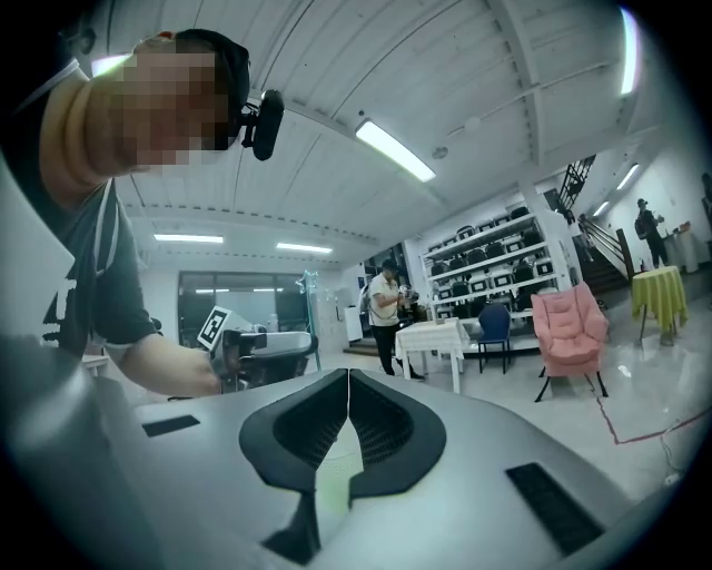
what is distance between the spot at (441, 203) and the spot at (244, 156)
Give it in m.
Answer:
~3.08 metres
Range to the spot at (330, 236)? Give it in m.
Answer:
~3.44 metres
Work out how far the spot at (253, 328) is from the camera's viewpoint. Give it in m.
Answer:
~0.27 metres
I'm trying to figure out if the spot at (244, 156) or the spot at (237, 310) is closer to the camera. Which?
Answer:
the spot at (244, 156)
